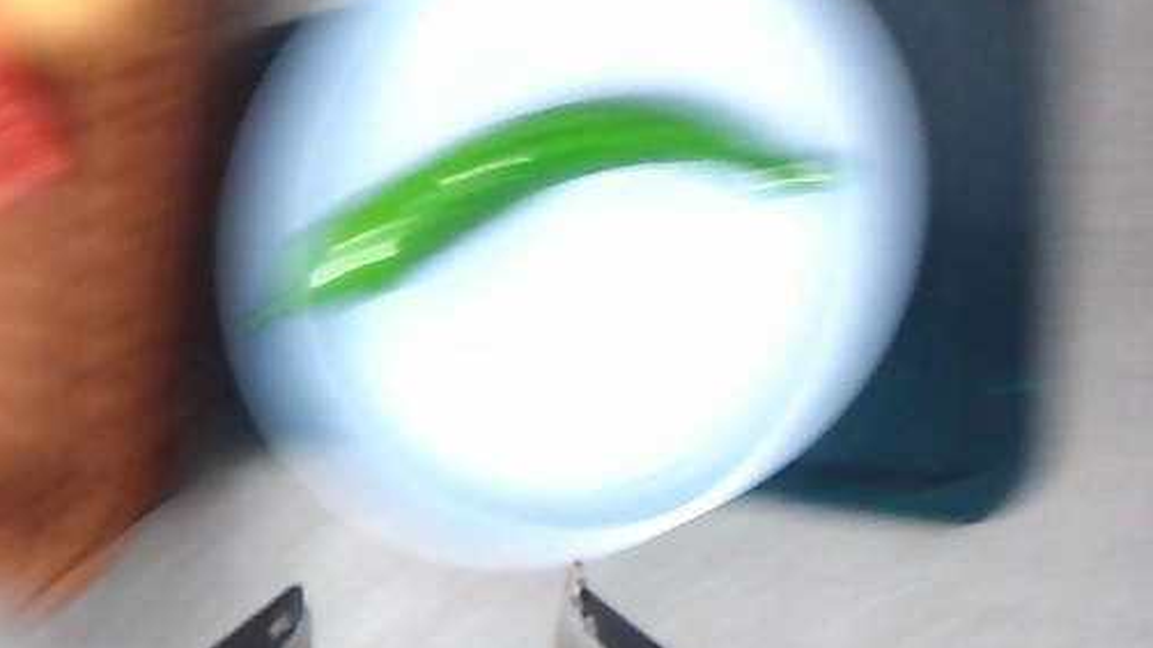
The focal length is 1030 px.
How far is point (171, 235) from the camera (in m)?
0.365
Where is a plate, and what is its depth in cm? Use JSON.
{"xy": [605, 419], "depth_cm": 31.5}
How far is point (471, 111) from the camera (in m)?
0.332
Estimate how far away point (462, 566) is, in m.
0.343
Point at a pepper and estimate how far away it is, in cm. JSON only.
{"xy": [508, 187], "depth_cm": 31.3}
